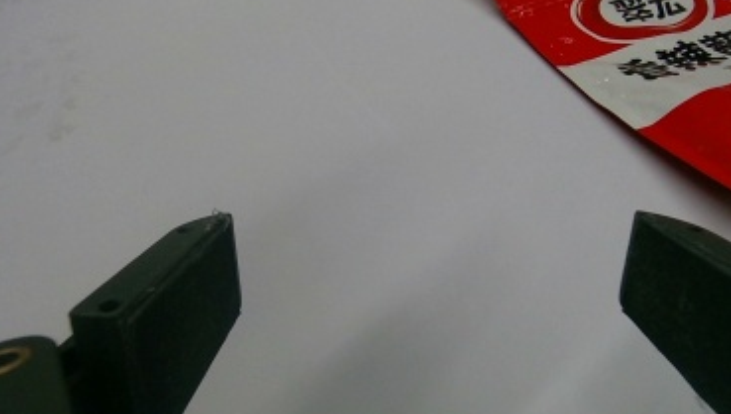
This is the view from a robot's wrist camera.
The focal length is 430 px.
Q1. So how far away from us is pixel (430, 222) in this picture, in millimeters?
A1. The camera is 173mm from pixel (430, 222).

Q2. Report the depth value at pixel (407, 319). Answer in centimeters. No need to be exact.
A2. 15cm from the camera.

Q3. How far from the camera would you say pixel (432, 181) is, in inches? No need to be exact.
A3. The camera is 7in from pixel (432, 181).

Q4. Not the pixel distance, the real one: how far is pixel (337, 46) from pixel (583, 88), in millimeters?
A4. Around 137mm.

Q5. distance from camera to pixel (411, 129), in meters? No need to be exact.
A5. Estimated at 0.21m.

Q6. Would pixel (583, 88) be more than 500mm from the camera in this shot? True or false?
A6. false

